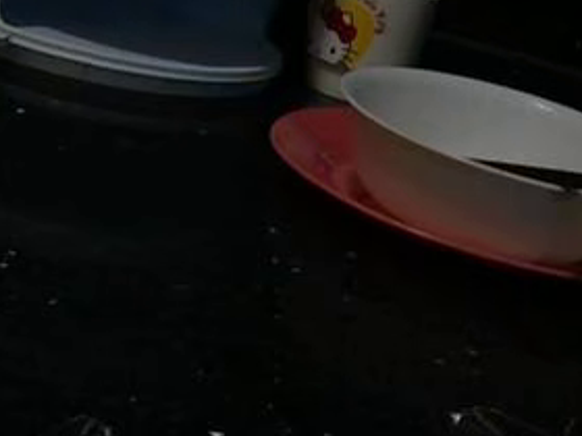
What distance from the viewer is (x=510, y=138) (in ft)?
1.576

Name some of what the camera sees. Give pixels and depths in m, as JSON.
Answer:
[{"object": "bowl", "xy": [458, 189], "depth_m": 0.368}]

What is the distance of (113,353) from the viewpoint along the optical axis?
253 millimetres

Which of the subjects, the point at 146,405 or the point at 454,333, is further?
the point at 454,333

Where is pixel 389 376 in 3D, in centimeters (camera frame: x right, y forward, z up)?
(3.3, 27.9, -5.3)

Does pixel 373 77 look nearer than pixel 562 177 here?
No

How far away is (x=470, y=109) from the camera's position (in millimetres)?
496

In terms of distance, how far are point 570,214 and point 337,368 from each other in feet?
0.468

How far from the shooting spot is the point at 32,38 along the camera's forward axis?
1.742 feet

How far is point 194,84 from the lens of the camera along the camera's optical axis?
0.551 metres

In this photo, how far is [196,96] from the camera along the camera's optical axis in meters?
0.555

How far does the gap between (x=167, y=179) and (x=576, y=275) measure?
188 mm

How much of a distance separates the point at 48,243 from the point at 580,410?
0.646 feet

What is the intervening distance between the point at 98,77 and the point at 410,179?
0.239 meters

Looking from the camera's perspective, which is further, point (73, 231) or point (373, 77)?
point (373, 77)

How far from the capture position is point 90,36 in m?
0.556

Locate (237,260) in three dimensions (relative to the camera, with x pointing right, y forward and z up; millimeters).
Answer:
(-21, 335, -17)

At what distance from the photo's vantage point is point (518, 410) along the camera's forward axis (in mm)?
279
